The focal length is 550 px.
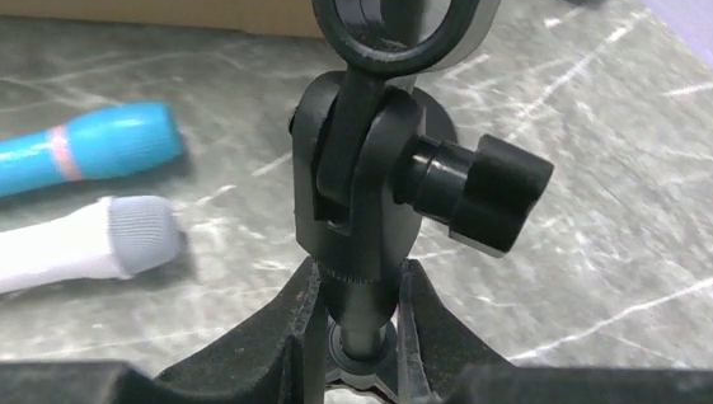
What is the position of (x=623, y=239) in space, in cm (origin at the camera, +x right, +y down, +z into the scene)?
(18.6, 2.6, 37.3)

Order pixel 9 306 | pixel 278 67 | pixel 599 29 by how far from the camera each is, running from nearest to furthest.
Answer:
1. pixel 9 306
2. pixel 278 67
3. pixel 599 29

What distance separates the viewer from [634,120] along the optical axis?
41.9 centimetres

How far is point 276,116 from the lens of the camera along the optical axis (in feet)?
1.331

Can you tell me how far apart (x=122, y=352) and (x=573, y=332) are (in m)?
0.275

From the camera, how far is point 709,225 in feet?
1.247

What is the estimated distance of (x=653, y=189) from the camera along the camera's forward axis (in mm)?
391

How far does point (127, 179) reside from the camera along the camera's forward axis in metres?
0.377

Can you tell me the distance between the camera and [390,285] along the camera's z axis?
0.382 feet

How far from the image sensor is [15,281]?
1.049 ft

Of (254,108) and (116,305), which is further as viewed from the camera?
(254,108)

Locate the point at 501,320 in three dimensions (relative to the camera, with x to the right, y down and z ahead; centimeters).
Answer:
(9.2, 7.5, 34.5)

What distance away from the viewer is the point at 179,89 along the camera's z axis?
41.3 cm

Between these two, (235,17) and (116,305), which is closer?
(116,305)

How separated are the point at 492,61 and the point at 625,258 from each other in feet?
0.602

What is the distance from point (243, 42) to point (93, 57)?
0.111m

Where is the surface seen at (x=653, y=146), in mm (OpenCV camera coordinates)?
(227, -42, 408)

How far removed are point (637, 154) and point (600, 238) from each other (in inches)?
3.20

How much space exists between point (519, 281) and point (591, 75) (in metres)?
0.193

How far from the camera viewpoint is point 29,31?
1.412ft

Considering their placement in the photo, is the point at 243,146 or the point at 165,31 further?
the point at 165,31

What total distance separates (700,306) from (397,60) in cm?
35.4

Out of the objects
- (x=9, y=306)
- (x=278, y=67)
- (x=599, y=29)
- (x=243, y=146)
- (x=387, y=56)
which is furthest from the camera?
(x=599, y=29)
